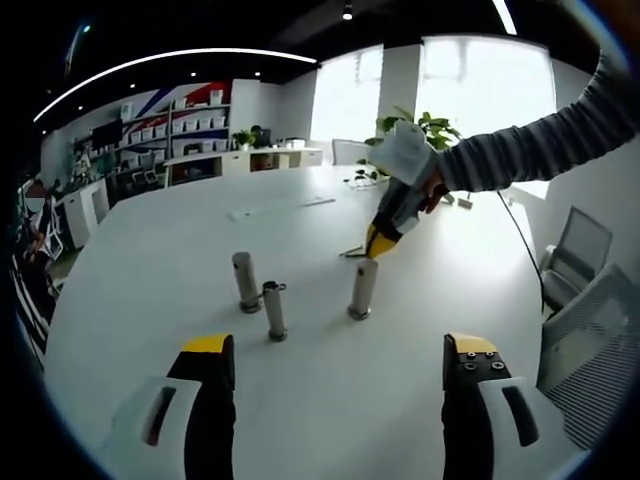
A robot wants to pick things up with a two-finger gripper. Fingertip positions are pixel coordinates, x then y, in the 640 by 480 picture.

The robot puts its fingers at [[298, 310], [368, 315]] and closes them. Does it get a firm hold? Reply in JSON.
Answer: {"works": false, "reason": "misses"}

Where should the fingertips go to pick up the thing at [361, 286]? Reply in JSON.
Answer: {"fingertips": [[336, 291], [386, 285]]}

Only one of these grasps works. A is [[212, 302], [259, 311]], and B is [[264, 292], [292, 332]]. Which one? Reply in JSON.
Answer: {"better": "B", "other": "misses"}

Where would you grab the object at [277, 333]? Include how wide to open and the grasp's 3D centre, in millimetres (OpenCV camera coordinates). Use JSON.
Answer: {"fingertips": [[250, 308], [303, 313]], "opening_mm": 49, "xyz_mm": [-51, 58, 176]}

